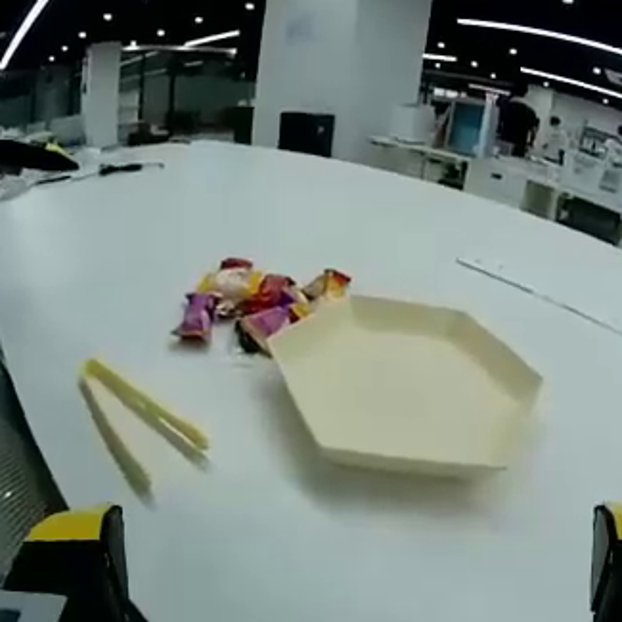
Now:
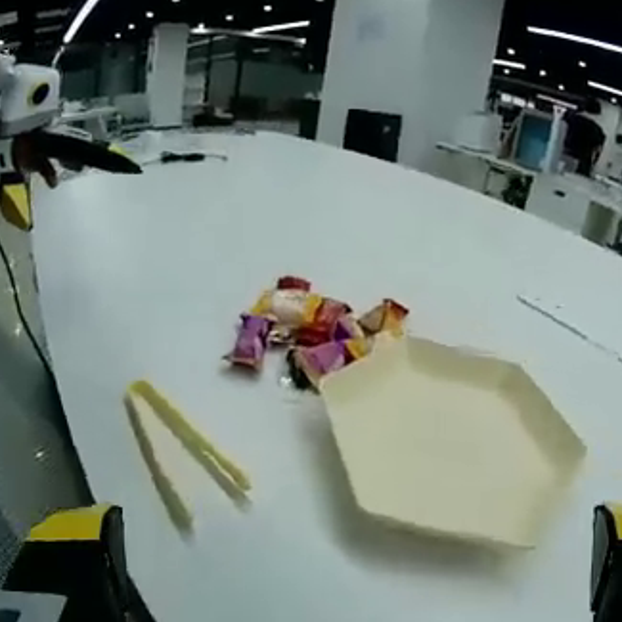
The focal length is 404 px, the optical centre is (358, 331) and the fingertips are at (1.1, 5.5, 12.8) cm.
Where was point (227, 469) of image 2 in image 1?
[183, 431]
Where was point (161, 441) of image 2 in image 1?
[115, 412]
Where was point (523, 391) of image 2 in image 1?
[471, 335]
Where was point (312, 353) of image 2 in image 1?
[259, 317]
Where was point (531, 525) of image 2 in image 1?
[498, 448]
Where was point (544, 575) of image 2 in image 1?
[519, 497]
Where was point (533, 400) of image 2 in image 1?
[482, 343]
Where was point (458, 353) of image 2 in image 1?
[401, 305]
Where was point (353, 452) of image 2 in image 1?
[307, 400]
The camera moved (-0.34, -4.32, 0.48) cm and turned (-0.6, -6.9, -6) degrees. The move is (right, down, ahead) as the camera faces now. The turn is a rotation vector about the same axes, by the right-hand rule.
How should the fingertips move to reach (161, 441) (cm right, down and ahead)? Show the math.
In image 1: (115, 412)
Lens distortion: too large to triangulate
Depth ≈ 27.1 cm
Right of the camera ≈ -14.8 cm
Down from the camera ≈ 8.3 cm
From the fingertips = (right, down, depth) − fingertips = (-14.8, 8.3, 27.1) − (1.1, 5.5, 12.8) = (-15.9, 2.8, 14.3) cm
Between the fingers? no
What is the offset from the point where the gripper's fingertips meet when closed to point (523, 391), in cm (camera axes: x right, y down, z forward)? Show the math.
In image 1: (471, 335)
Lens distortion: too large to triangulate
Depth ≈ 35.2 cm
Right of the camera ≈ 15.4 cm
Down from the camera ≈ 5.6 cm
From the fingertips = (right, down, depth) − fingertips = (15.4, 5.6, 35.2) − (1.1, 5.5, 12.8) = (14.3, 0.1, 22.4) cm
Between the fingers? no
